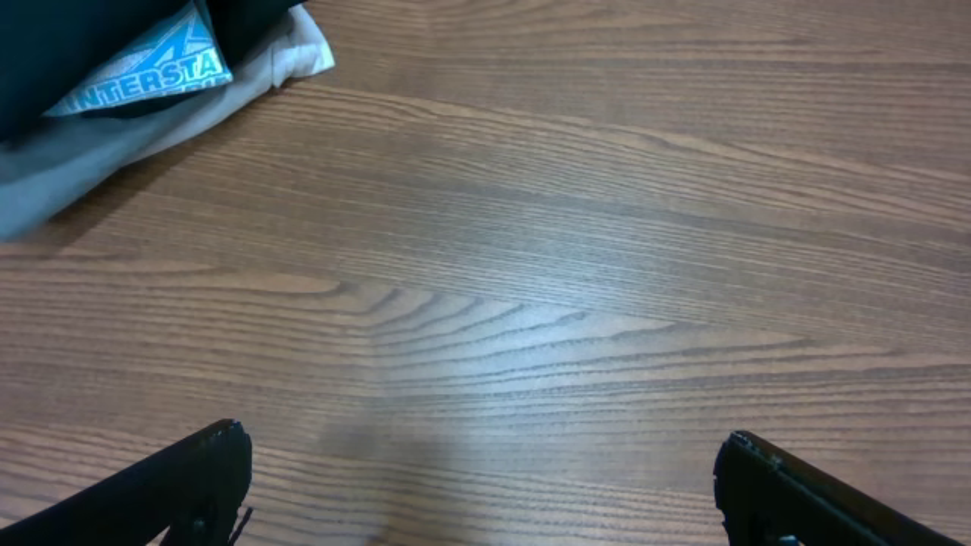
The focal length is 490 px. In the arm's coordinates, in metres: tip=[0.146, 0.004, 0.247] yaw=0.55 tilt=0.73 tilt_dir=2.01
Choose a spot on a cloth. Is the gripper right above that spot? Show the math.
Cloth: at (58, 161)
Spot straight below the gripper: (449, 419)
Gap right in the image: about -0.248 m
Gap up in the image: about 0.153 m
Image right, in the arm's axes = (cos(yaw), sin(yaw)) = (cos(0.55), sin(0.55)) = (0.853, 0.523)
Image up, in the arm's axes = (-sin(yaw), cos(yaw)) = (-0.523, 0.853)
Move = gap right * image right + gap up * image up = -0.248 * (0.853, 0.523) + 0.153 * (-0.523, 0.853) = (-0.292, 0.001) m
New position = tip + move = (0.146, 0.004) + (-0.292, 0.001) = (-0.146, 0.005) m
Length of the move = sqrt((-0.292)^2 + 0.001^2) = 0.292 m
Lined up (within 0.02 m)? 0.292 >= 0.02, so no
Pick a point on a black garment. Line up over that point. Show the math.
Black garment: at (62, 35)
Spot straight below the gripper: (449, 419)
Gap right in the image: about -0.204 m
Gap up in the image: about 0.188 m
Image right, in the arm's axes = (cos(yaw), sin(yaw)) = (cos(0.55), sin(0.55)) = (0.853, 0.523)
Image up, in the arm's axes = (-sin(yaw), cos(yaw)) = (-0.523, 0.853)
Move = gap right * image right + gap up * image up = -0.204 * (0.853, 0.523) + 0.188 * (-0.523, 0.853) = (-0.272, 0.054) m
New position = tip + move = (0.146, 0.004) + (-0.272, 0.054) = (-0.126, 0.058) m
Length of the move = sqrt((-0.272)^2 + 0.054^2) = 0.277 m
Already lined up (within 0.02 m)? 0.277 >= 0.02, so no
